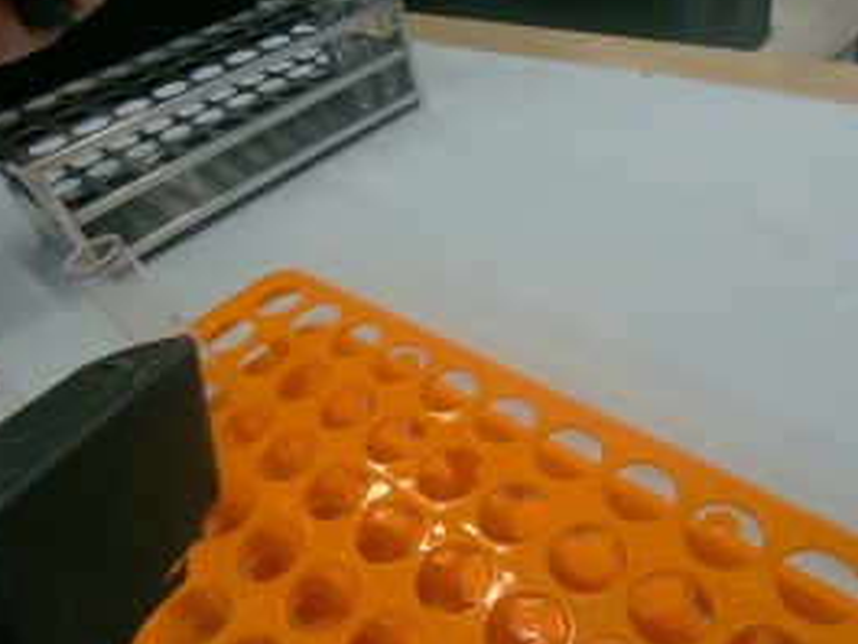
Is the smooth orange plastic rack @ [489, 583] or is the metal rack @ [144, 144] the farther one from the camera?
the metal rack
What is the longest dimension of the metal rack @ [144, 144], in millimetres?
about 248 millimetres
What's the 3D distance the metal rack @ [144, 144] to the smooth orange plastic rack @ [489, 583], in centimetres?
about 33.4 centimetres
